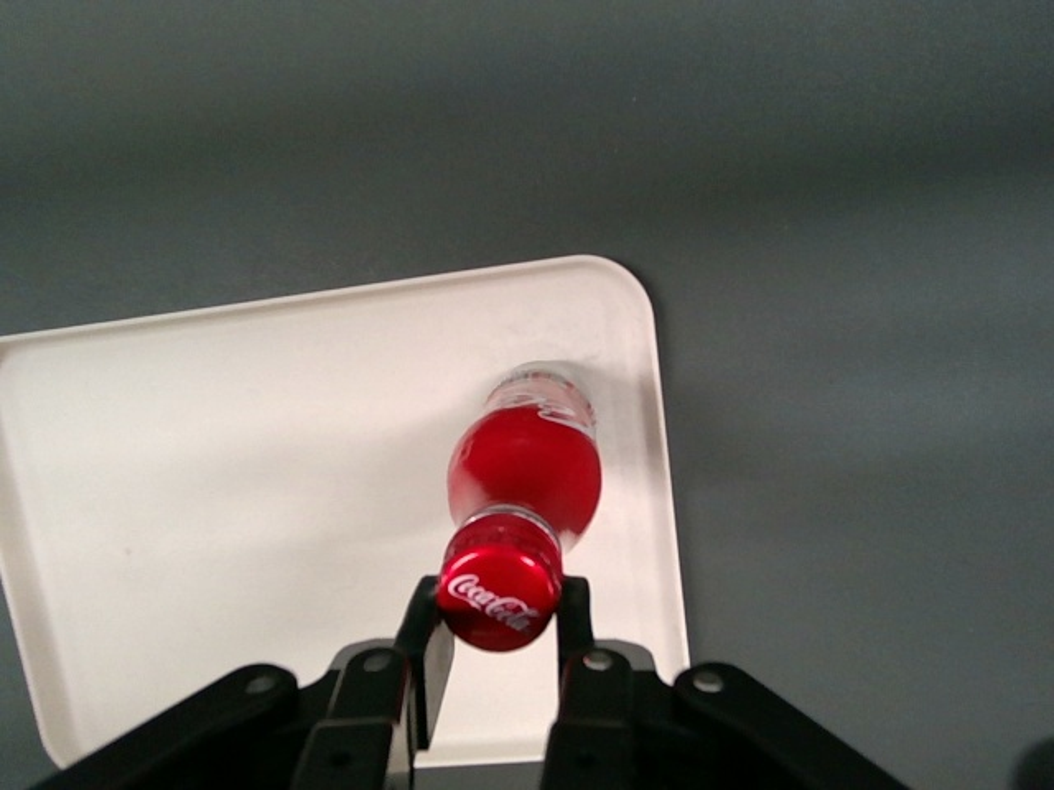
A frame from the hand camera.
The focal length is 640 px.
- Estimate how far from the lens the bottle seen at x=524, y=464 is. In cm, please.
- The camera sees the bottle seen at x=524, y=464 at a depth of 19.3 cm.
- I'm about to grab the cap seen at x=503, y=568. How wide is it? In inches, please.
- Measured across, the cap seen at x=503, y=568 comes to 1.1 in.
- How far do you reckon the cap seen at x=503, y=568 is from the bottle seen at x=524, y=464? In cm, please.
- The real-world distance between the cap seen at x=503, y=568 and the bottle seen at x=524, y=464 is approximately 5.6 cm.
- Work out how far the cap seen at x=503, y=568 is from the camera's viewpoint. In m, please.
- In this image, the depth of the cap seen at x=503, y=568 is roughly 0.140 m.
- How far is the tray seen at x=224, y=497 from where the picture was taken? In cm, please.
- The estimated depth of the tray seen at x=224, y=497 from the camera is 34.4 cm.
